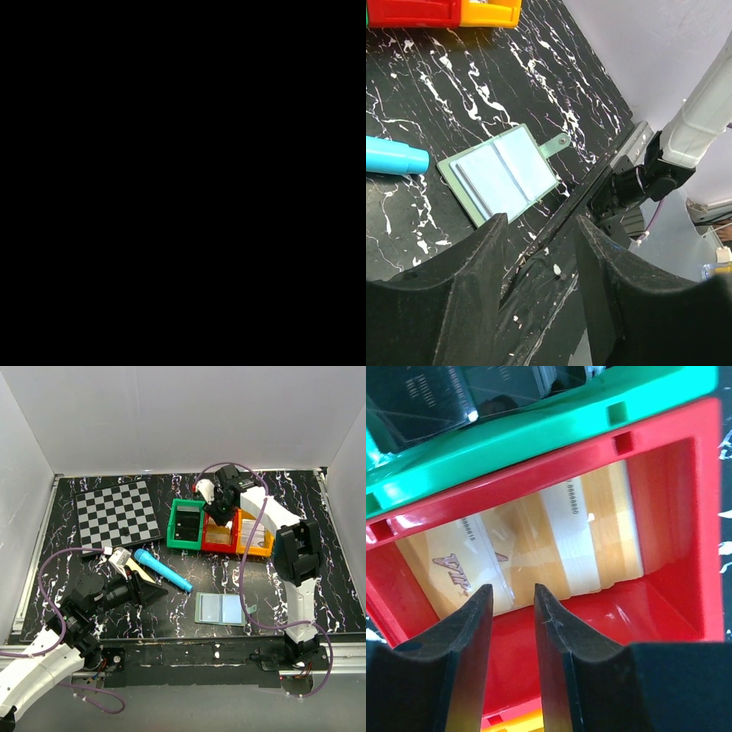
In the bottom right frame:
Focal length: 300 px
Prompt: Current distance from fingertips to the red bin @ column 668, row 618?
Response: approximately 9.0 centimeters

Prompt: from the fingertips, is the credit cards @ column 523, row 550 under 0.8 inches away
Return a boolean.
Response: false

